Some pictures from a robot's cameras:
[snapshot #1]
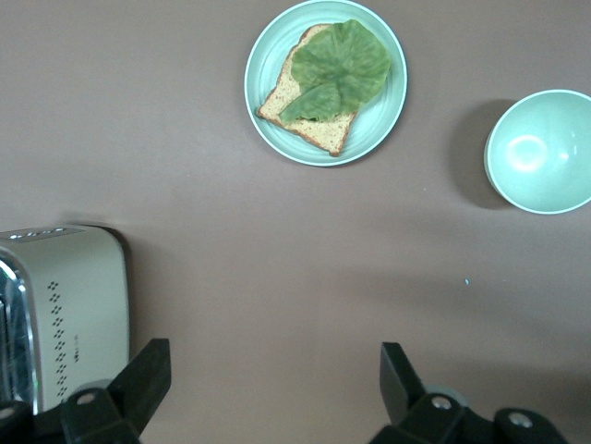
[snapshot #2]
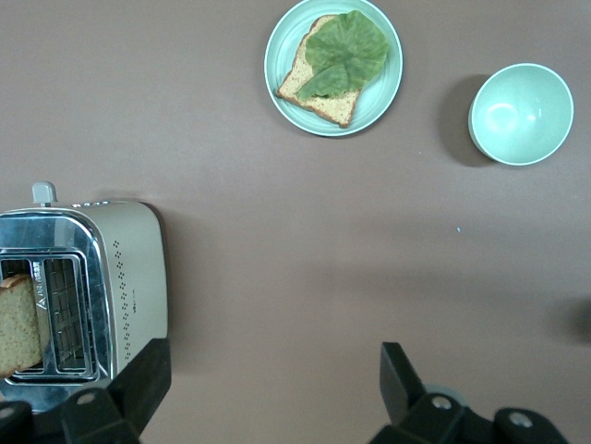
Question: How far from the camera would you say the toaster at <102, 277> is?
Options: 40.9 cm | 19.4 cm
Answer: 40.9 cm

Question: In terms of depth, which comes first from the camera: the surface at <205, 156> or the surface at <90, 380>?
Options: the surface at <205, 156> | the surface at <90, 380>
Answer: the surface at <90, 380>

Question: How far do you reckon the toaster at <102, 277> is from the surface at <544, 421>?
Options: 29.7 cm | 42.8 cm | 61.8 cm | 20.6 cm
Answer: 42.8 cm

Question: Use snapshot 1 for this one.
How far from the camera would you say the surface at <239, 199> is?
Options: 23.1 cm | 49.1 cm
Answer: 49.1 cm

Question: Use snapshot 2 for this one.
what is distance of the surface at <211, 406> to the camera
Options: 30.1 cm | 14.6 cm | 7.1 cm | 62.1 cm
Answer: 62.1 cm

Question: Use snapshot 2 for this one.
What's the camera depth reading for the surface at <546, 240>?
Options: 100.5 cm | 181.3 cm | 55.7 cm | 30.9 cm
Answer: 55.7 cm

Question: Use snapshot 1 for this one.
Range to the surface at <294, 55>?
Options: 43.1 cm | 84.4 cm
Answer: 43.1 cm

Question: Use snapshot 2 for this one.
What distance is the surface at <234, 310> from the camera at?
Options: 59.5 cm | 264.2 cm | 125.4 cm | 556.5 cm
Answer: 59.5 cm

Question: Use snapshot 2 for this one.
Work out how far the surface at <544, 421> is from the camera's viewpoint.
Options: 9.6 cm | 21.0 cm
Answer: 9.6 cm

